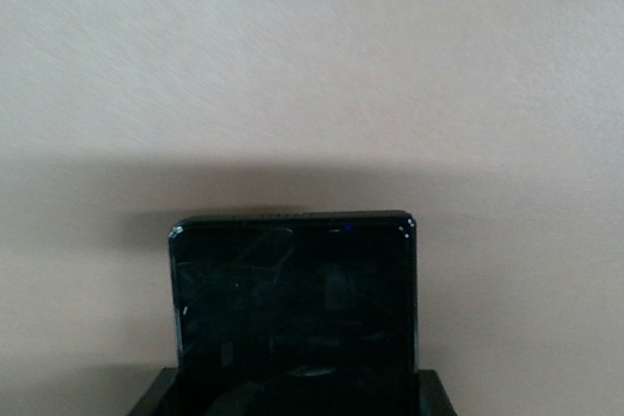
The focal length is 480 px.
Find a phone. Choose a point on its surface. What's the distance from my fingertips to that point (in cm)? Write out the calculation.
Where the fingertips would meet: pixel (298, 387), depth ≈ 16.4 cm
Phone: pixel (296, 306), depth ≈ 12.9 cm
Forward = object depth − fingertip depth = 12.9 − 16.4 = -3.5 cm
Right of the fingertips ≈ 0.1 cm
Down from the fingertips ≈ -3.6 cm
Straight-line distance = √(forward² + right² + down²) = √((-3.5)² + 0.1² + (-3.6)²) = 5.0 cm
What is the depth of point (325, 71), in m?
0.156
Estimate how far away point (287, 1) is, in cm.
14.9
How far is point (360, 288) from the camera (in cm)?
12.7
